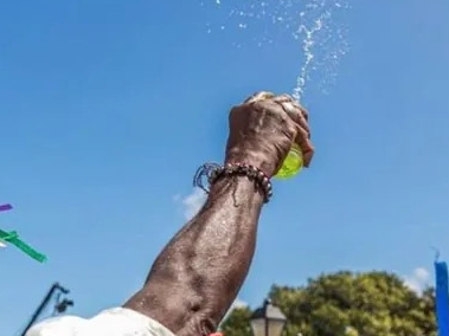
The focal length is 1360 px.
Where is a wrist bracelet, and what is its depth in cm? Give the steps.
Pixel: (233, 170)
Opposite edges: (196, 172), (270, 181)
Size in the image = √((270 - 196)² + (181 - 172)²) = 75 px
True size ≈ 9.0 cm
Distance = focal length × true size / size in the image = 1360 × 9.0 / 75 = 163.2 cm
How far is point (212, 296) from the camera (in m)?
1.524
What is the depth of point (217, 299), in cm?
152.7
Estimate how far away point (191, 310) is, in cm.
149.8
